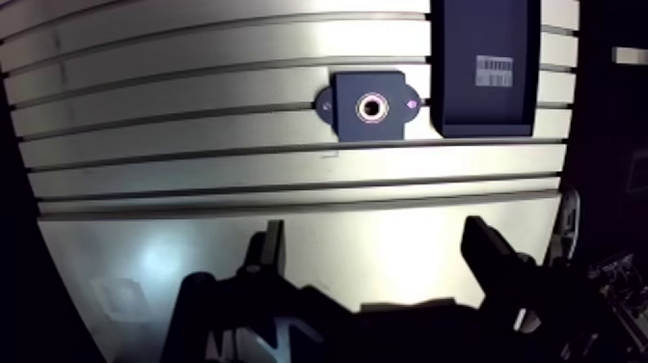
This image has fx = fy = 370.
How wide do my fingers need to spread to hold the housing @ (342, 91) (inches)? about 3.0 in
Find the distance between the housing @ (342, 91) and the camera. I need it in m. about 0.379 m
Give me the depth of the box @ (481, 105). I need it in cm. about 40.1 cm
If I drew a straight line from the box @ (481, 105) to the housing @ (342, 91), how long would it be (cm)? about 17.2 cm
